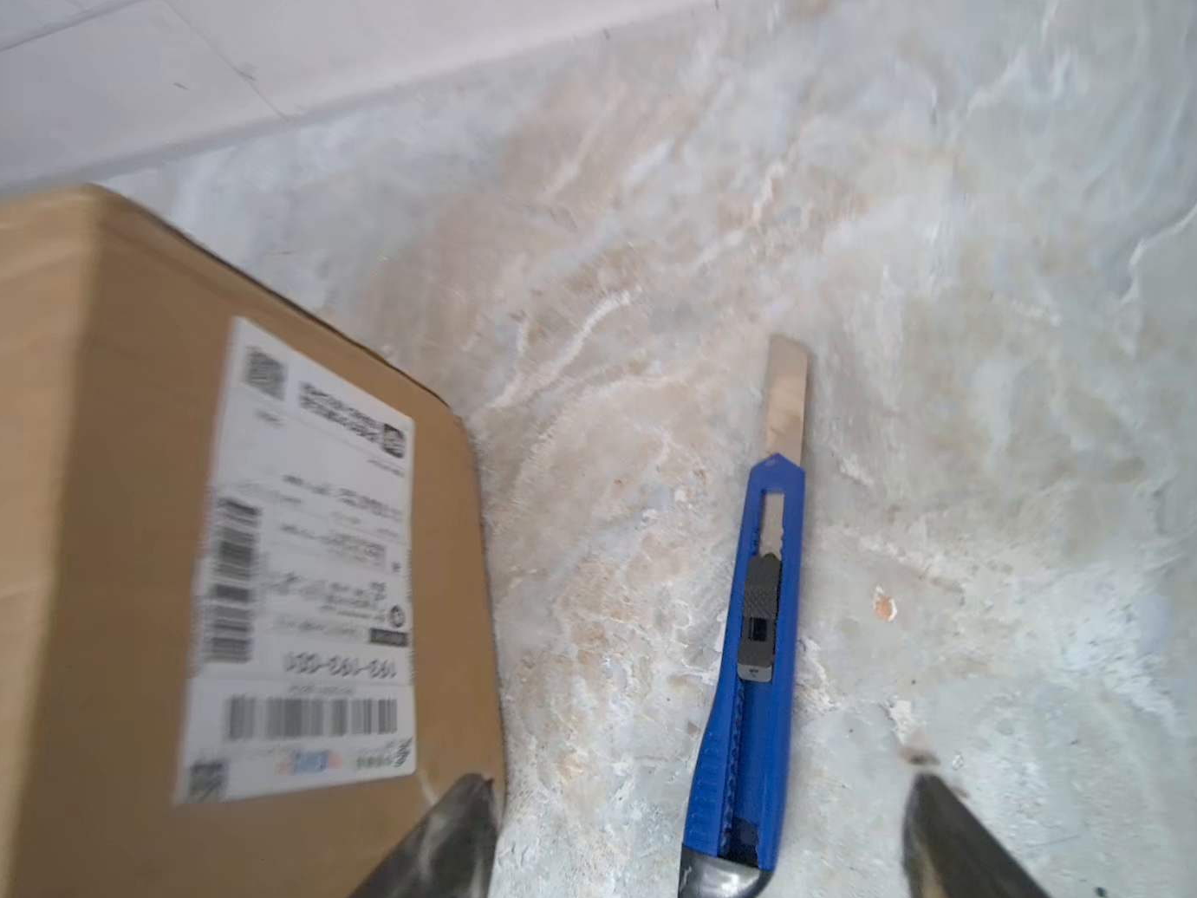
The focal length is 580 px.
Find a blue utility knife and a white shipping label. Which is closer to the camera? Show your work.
Blue utility knife: pixel (754, 636), depth ≈ 22.0 cm
White shipping label: pixel (308, 564), depth ≈ 18.1 cm
Depths: 18.1 < 22.0
Answer: white shipping label
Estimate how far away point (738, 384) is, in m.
0.264
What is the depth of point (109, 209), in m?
0.151
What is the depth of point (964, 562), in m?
0.220
